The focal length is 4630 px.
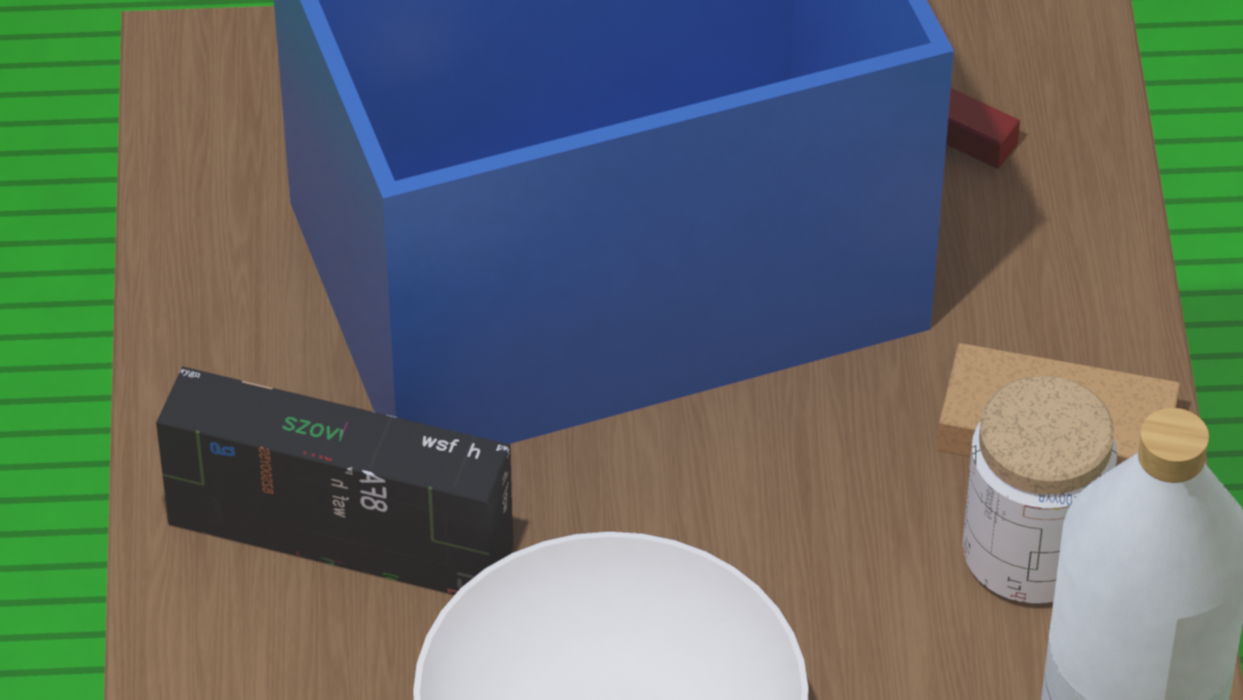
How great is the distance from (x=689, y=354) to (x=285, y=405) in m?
0.226

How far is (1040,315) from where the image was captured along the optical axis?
250.1 centimetres

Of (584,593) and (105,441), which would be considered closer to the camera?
(584,593)

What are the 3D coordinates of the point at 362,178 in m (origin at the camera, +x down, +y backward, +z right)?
(-0.085, -2.304, -0.129)

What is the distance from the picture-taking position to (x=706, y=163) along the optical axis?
2325mm

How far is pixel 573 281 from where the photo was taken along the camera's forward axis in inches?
92.91

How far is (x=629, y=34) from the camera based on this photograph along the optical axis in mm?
2528

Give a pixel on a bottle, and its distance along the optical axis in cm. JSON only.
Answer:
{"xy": [1150, 576], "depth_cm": 207.9}

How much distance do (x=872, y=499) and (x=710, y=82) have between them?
290 millimetres

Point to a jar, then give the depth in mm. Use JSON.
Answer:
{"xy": [1031, 481], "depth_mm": 2300}

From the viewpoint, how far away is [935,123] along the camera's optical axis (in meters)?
2.363

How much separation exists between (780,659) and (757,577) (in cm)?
9.2

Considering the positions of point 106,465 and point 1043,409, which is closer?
point 1043,409

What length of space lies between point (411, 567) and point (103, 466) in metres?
0.944

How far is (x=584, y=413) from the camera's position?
244.7cm

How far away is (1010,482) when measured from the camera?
2308mm

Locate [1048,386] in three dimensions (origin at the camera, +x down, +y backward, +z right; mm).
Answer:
(19, -2333, 215)

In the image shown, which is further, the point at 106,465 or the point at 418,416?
the point at 106,465

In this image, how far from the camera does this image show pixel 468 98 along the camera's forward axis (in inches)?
99.31
